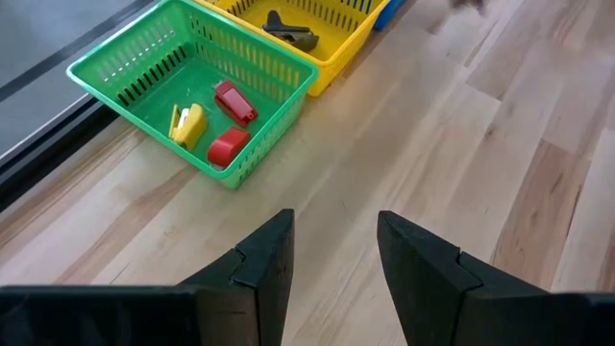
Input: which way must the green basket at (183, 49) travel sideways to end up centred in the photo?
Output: Right.
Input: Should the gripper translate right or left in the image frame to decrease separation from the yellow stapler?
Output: Left.
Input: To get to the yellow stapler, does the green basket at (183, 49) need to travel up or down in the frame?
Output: Down.
